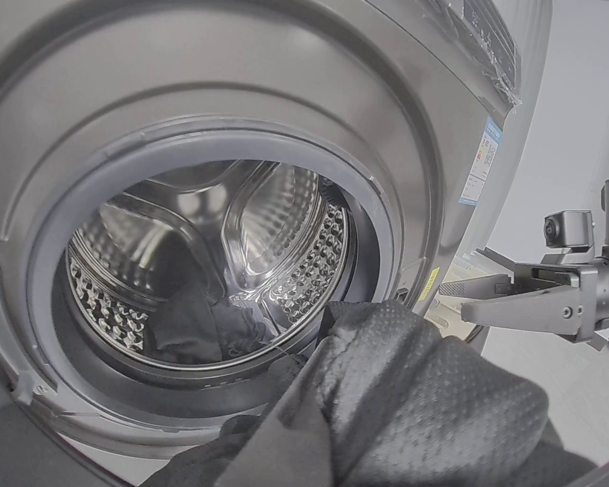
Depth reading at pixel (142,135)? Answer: 0.10 meters.
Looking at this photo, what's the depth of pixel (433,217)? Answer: 0.25 meters.
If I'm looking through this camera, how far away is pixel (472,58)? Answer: 0.15 meters.
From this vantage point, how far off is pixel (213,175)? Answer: 0.39 meters.
